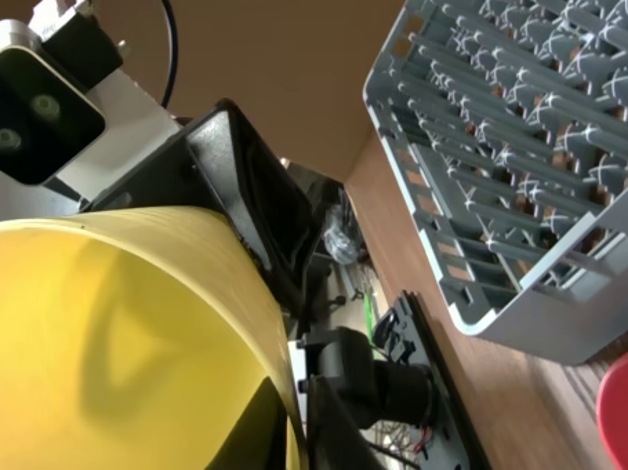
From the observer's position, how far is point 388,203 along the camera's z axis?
74.6 centimetres

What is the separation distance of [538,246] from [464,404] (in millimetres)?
183

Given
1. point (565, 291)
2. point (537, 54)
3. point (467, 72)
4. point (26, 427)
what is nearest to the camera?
point (26, 427)

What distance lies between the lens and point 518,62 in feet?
1.515

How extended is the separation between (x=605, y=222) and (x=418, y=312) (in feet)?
1.066

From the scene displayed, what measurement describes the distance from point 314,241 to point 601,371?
11.82 inches

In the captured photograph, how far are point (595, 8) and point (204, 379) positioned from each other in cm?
49.1

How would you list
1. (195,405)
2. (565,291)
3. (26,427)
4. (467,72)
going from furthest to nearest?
(467,72) > (565,291) > (195,405) > (26,427)

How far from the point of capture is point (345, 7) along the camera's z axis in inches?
29.34

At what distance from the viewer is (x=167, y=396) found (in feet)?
0.426

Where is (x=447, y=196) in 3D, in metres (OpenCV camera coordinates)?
(0.150, -0.044, 0.512)

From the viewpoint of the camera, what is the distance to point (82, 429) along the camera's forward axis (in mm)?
112

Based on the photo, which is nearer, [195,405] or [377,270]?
[195,405]

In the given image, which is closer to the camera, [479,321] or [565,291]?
[565,291]

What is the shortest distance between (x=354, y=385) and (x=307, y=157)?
555 millimetres

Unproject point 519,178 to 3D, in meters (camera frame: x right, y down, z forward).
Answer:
(0.216, -0.060, 0.479)

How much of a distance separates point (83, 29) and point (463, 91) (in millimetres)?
452

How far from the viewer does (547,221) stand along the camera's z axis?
0.422m

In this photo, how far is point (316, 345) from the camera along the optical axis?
44.7cm

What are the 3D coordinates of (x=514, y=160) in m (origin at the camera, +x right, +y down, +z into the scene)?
(0.164, -0.061, 0.372)

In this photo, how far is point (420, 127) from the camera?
22.05 inches

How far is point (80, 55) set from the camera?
0.508 feet

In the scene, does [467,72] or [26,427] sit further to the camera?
[467,72]
